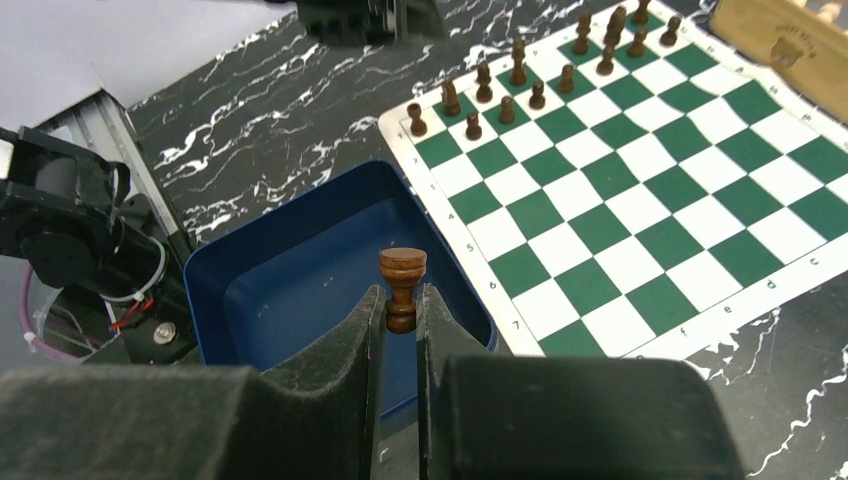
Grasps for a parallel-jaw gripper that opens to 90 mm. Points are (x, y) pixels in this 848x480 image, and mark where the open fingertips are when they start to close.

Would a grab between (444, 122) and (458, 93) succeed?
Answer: Yes

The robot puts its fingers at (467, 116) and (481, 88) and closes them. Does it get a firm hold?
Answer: No

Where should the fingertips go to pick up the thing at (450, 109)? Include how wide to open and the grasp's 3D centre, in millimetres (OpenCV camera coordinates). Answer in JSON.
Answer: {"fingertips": [[432, 97], [466, 119]], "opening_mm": 48, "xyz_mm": [24, -135, 429]}

